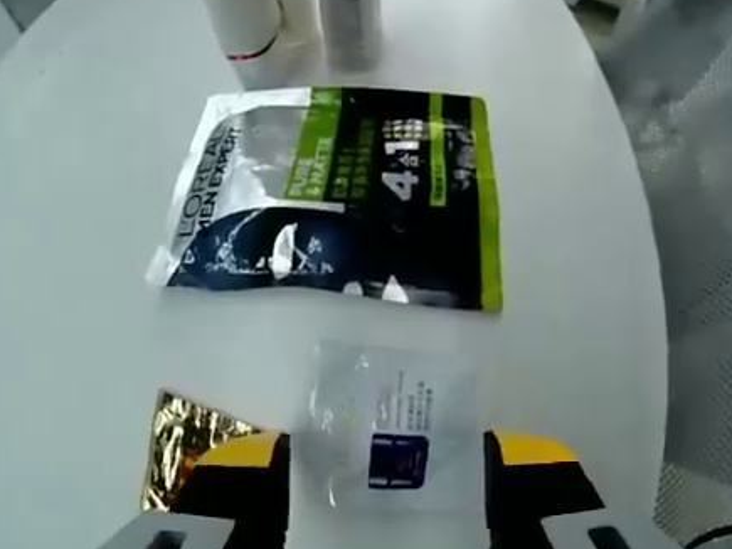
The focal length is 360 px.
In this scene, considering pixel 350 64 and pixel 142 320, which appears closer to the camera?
pixel 142 320

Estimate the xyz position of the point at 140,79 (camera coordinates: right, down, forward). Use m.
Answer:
(-0.178, -0.153, 0.207)

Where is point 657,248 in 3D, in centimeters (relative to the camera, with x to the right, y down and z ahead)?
(15.7, -1.6, 14.5)

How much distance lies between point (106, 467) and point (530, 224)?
0.778 feet

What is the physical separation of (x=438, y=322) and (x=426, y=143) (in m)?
0.09

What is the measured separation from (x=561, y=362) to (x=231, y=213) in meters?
0.16

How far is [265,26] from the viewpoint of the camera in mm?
144

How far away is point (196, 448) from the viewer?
0.411 ft

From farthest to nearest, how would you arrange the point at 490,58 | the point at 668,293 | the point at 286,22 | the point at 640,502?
the point at 490,58, the point at 286,22, the point at 668,293, the point at 640,502

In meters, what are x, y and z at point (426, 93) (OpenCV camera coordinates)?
(0.032, -0.098, 0.174)

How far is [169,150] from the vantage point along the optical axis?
0.18 m

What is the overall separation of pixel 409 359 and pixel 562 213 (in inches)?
4.04

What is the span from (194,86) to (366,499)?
9.97 inches

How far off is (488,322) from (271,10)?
183mm

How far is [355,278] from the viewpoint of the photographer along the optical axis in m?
0.14

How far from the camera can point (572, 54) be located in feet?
0.64

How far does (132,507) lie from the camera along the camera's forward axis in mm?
114

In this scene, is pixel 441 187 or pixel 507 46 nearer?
pixel 441 187

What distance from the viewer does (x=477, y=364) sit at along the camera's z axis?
13.3cm

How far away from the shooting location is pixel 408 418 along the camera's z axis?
5.03 inches

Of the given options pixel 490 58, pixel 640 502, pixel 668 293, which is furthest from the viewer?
pixel 490 58

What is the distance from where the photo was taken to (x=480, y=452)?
12.2cm

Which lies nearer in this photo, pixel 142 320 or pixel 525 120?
pixel 142 320
